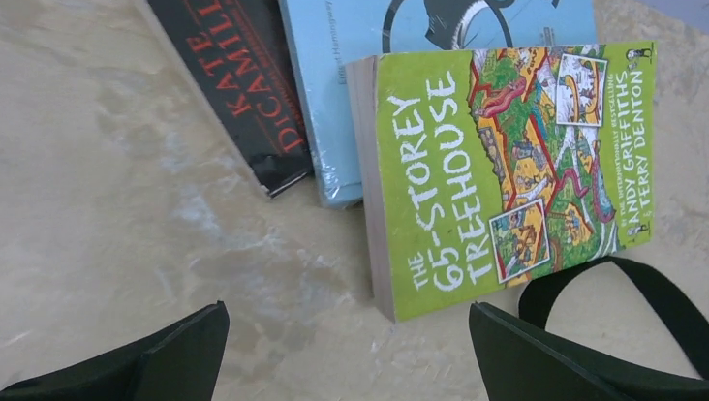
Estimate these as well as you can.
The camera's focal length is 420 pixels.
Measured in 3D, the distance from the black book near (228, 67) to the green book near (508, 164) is 15.2 cm.
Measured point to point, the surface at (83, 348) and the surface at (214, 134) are 11.8 cm apart.
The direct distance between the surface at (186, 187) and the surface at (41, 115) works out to 7.3 cm.
